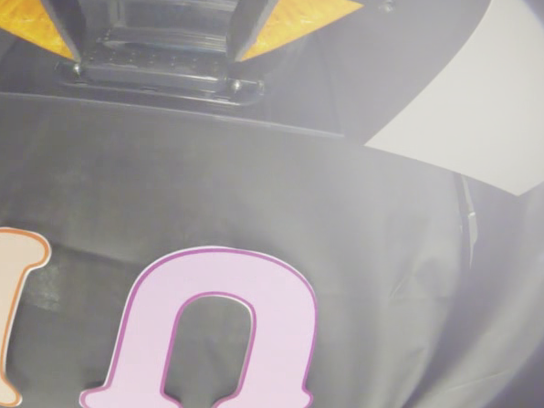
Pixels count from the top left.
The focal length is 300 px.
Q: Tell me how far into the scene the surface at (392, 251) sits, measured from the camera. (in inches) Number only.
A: 20.3
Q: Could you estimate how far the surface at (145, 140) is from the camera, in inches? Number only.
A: 16.9
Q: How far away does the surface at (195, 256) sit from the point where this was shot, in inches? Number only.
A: 15.3
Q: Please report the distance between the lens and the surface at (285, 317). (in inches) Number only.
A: 16.0
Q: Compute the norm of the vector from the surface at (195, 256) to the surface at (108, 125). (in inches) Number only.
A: 11.2
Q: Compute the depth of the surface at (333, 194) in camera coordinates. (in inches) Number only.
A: 20.1
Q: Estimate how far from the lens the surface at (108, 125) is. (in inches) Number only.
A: 16.5
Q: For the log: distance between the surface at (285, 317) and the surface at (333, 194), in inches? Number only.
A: 9.3
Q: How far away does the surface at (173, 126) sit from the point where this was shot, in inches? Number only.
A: 18.0
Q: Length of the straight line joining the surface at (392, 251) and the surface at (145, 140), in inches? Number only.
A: 19.1
